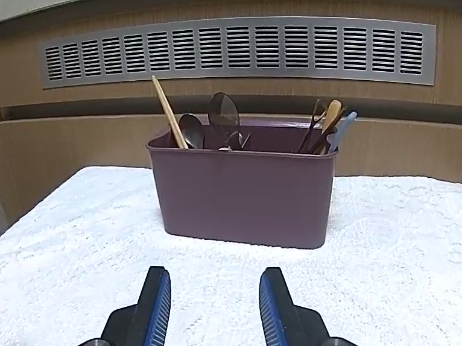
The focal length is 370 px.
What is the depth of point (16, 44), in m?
0.54
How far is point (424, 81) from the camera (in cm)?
41.2
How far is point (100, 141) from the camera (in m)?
0.58
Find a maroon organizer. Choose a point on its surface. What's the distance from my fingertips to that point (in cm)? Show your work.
Where the fingertips would meet: pixel (216, 284), depth: about 12.9 cm
Maroon organizer: pixel (264, 193), depth: about 35.4 cm
Forward = object depth - fingertip depth = 35.4 - 12.9 = 22.5 cm
Right of the fingertips: about 4.8 cm
Down from the fingertips: about -2.6 cm
Distance = sqrt(forward^2 + right^2 + down^2) = sqrt(22.5^2 + 4.8^2 + (-2.6)^2) = 23.2 cm
